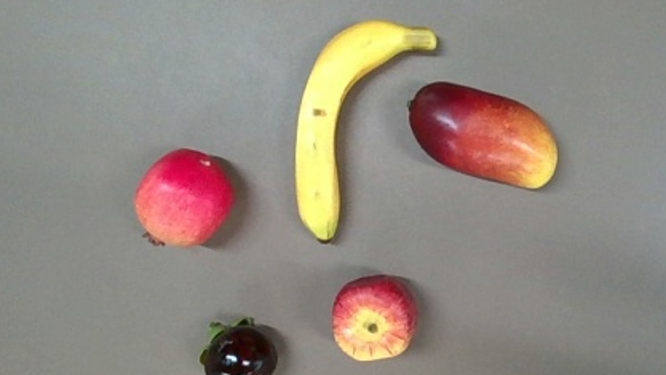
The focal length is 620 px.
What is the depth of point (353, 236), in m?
0.54
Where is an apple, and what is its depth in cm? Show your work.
Pixel: (372, 307)
Edges: (374, 275), (374, 359)
Size in the image = 359 − 275 = 84 px
Physical size ≈ 6.6 cm
Distance = focal length × physical size ÷ size in the image = 620 × 6.6 ÷ 84 = 48.7 cm
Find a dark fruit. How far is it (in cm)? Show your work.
Pixel: (238, 359)
Edges: (202, 362), (275, 351)
Size in the image = √((275 − 202)² + (362 − 351)²) = 74 px
Physical size ≈ 6.1 cm
Distance = focal length × physical size ÷ size in the image = 620 × 6.1 ÷ 74 = 51.1 cm
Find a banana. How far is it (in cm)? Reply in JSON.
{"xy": [366, 43], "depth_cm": 48.4}
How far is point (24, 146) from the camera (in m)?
0.56
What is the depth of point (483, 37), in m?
0.50
